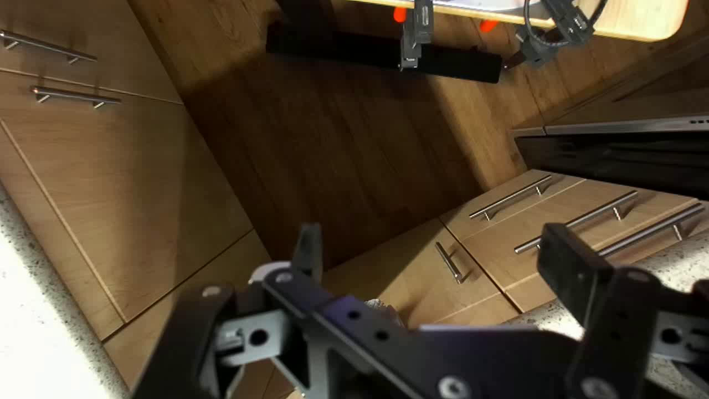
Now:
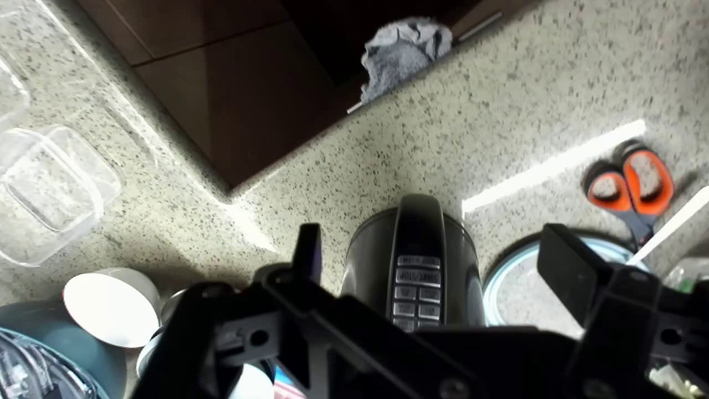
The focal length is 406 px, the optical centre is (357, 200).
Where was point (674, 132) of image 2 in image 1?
out of view
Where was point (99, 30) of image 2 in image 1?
[87, 320]
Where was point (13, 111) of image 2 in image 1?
out of view
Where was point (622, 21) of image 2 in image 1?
hidden
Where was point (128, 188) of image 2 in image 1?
out of view
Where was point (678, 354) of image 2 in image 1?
on the gripper
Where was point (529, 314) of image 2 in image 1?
out of view
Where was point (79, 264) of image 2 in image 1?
out of view
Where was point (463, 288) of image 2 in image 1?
out of view
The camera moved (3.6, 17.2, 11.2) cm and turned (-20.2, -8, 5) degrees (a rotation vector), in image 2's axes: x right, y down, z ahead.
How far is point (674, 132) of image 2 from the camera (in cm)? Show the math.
Same point in image 1: out of view, so can't triangulate
Depth by eye: about 38.2 cm
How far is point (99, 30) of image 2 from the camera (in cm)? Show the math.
Same point in image 1: (87, 320)
Lens distortion: small
Without the rotation = (87, 320) rotated by (20.2, 8, -5) degrees = (176, 188)
Parallax in y = 188 - 30 = 158 px
Pixels from centre = 188 - 200 = -12 px
Depth = (focal length * move down - pixels from centre * move ahead) / parallax = (406 * 17.2 - (-12) * 11.2) / 158 = (6983.2 - (-134.4)) / 158 = 7117.6 / 158 = 45.0 cm
